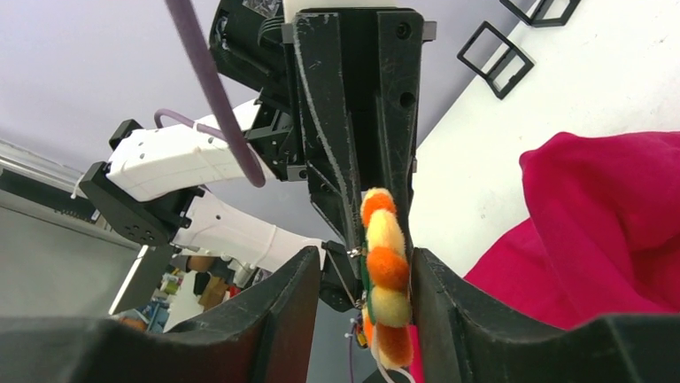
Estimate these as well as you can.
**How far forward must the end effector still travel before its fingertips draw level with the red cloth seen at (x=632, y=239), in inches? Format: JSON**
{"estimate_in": 3.5}

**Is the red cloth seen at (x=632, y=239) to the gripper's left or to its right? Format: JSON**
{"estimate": "right"}

